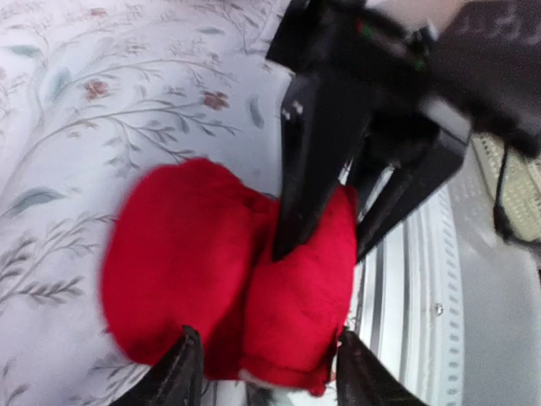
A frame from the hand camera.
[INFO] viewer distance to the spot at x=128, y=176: 13.0 cm.
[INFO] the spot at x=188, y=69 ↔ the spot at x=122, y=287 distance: 15.1 cm.
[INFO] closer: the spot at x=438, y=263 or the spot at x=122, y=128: The spot at x=122, y=128.
